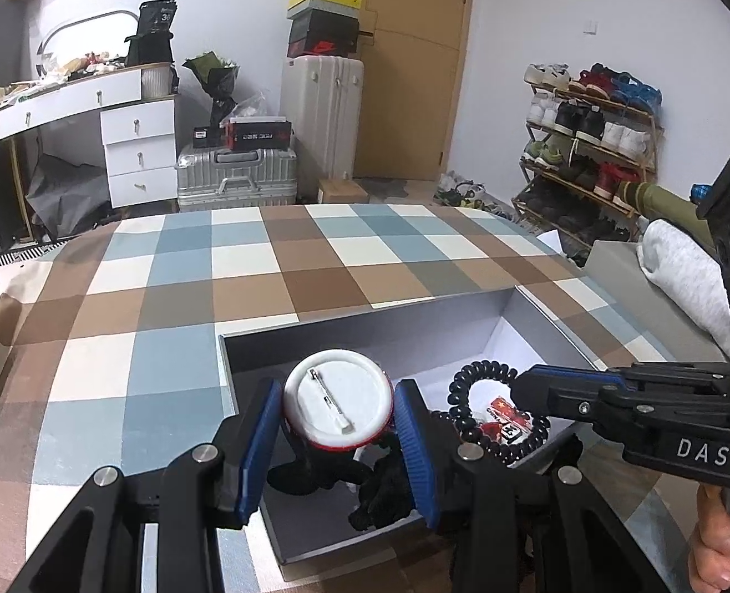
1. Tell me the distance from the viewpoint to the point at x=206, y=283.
approx. 27.5 centimeters
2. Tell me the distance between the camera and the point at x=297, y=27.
approx. 127.3 centimeters
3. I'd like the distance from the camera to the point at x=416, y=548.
approx. 12.7 centimeters
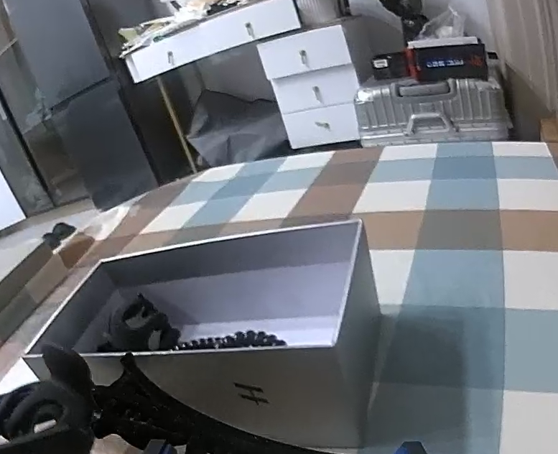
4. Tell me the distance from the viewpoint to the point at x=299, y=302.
approx. 26.1 centimeters
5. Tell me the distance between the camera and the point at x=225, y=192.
approx. 52.6 centimeters
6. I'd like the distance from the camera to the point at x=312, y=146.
approx. 177.2 centimeters
